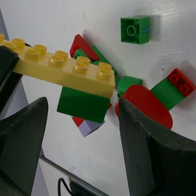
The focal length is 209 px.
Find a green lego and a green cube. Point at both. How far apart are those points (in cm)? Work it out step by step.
Green lego: pixel (83, 102), depth ≈ 13.2 cm
Green cube: pixel (135, 29), depth ≈ 25.5 cm
Difference across the image ≈ 9.6 cm
Depth difference = 25.5 - 13.2 = 12.3 cm
Straight-line distance = √(difference across the image² + depth difference²) = √(9.6² + 12.3²) = 15.6 cm
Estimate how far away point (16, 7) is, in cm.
53.4
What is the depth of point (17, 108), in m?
0.69
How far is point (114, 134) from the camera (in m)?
0.38
